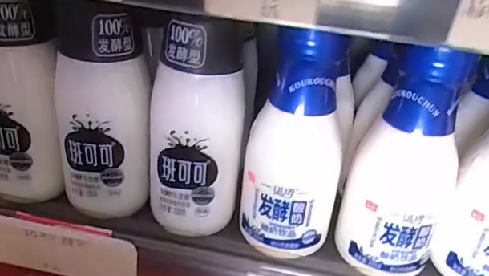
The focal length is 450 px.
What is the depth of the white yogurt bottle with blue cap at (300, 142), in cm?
27.7
